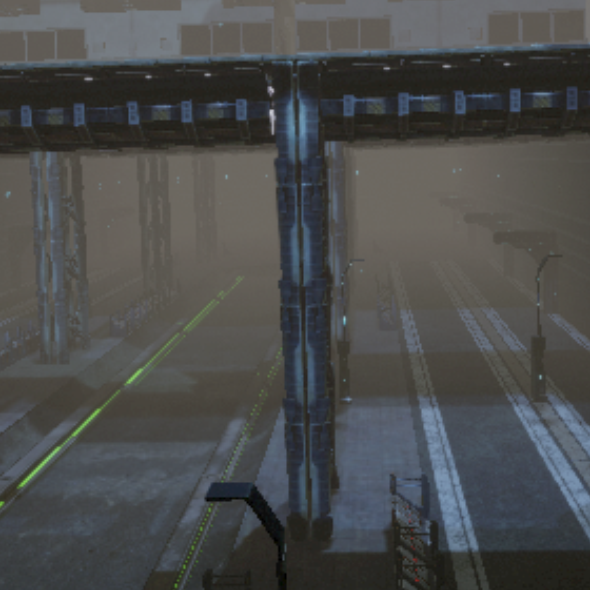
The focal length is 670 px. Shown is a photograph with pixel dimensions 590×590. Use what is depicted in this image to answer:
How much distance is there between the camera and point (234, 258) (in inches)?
2627

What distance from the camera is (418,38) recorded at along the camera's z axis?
52639mm

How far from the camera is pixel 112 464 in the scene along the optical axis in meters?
26.0

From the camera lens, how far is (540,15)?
2023 inches

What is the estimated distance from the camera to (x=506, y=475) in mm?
20956

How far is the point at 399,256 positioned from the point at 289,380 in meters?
47.8

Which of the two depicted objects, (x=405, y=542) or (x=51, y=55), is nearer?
(x=405, y=542)

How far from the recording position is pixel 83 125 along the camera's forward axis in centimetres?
1652

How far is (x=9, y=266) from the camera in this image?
55221mm

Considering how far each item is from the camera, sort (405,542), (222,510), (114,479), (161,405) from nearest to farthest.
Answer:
(405,542)
(222,510)
(114,479)
(161,405)

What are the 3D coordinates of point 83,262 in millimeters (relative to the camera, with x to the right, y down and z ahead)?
(-10843, -1924, 35915)

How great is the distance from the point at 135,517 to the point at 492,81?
16.6 m

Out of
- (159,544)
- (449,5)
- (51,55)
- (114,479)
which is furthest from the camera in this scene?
(51,55)

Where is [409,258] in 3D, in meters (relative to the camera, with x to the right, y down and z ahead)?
(10.80, -3.67, 62.23)

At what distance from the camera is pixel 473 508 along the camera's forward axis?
758 inches

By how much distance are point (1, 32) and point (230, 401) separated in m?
42.7

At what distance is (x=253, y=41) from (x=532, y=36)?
2314 centimetres

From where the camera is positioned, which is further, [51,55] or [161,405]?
[51,55]

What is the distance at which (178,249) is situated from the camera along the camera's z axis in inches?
2935

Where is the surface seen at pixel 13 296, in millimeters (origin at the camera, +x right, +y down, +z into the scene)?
(-20751, -318, 52436)

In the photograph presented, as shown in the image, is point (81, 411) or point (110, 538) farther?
point (81, 411)

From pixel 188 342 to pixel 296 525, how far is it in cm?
2444

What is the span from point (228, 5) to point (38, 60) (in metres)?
16.7
